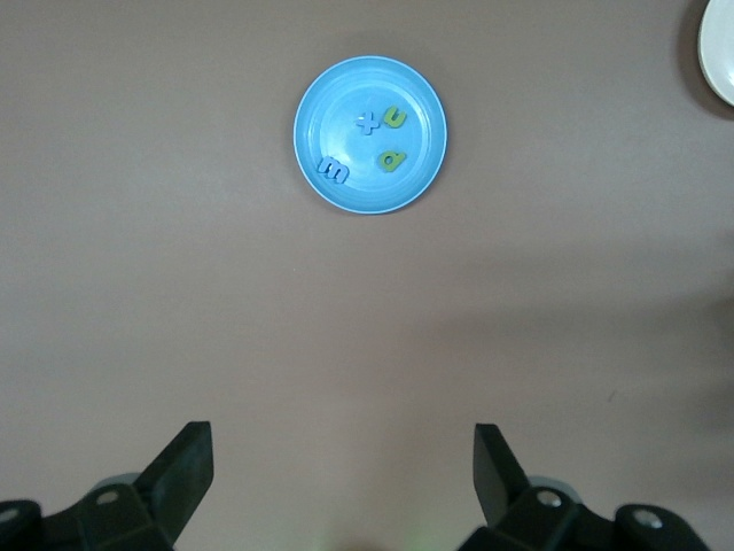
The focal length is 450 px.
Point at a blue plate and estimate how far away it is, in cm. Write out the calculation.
Location: (371, 119)
Endpoints: (370, 56), (370, 212)
Size in pixels = 212 - 56 = 156 px
True size: about 19.8 cm
Distance from the camera = focal length * true size / size in pixels = 450 * 19.8 / 156 = 57.1 cm
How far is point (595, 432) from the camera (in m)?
0.657
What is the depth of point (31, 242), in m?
0.631
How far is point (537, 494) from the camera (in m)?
0.107
